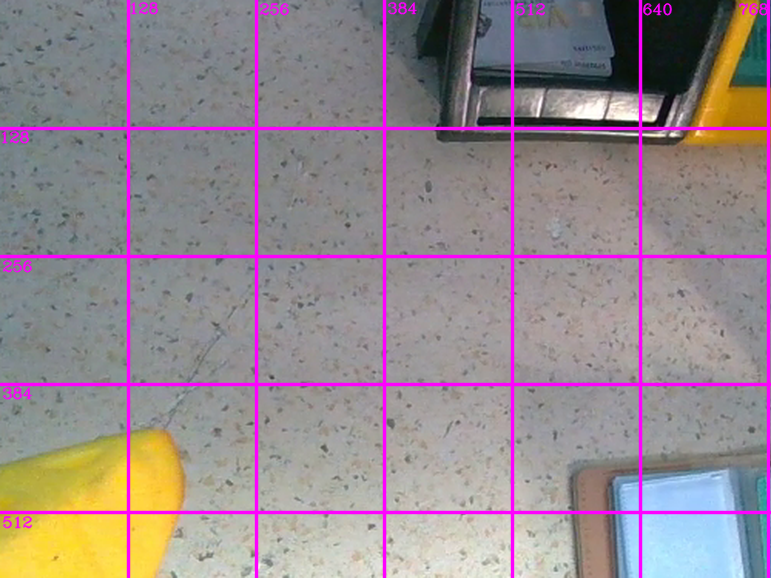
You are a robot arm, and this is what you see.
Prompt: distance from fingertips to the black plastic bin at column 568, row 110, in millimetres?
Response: 195

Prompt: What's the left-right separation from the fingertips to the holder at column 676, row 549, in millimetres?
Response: right by 87

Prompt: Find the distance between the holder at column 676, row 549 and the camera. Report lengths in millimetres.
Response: 258

